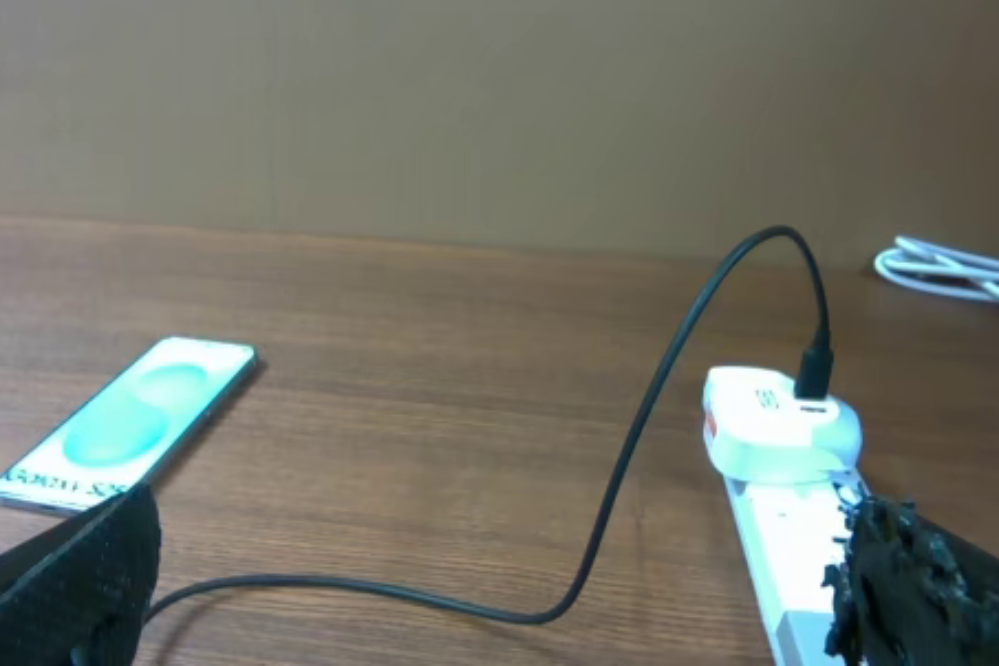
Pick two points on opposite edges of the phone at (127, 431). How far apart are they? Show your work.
True span ≈ 14.1 cm
Edge pixels: (38, 508), (229, 344)
Apparent span = √((229 − 38)² + (508 − 344)²) = 252 px
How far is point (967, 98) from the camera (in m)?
0.557
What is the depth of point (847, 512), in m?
0.319
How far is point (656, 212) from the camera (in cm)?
61.5
